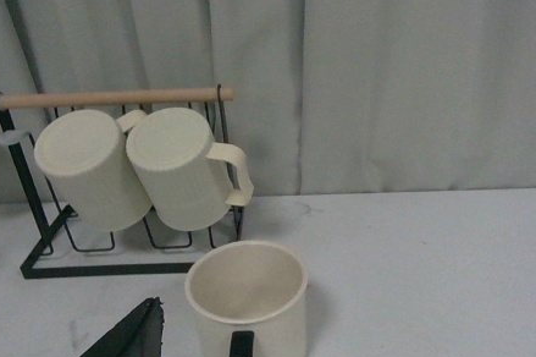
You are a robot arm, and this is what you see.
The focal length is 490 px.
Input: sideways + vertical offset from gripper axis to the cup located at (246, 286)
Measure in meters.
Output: left 0.059 meters, down 0.220 meters
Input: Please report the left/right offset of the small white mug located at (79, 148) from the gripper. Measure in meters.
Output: left 0.199 meters
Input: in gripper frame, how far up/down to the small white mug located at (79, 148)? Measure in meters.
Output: down 0.106 meters
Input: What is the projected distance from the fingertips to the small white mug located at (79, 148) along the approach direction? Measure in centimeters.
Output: 30.0 centimeters
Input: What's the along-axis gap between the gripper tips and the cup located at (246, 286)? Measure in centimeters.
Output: 25.7 centimeters
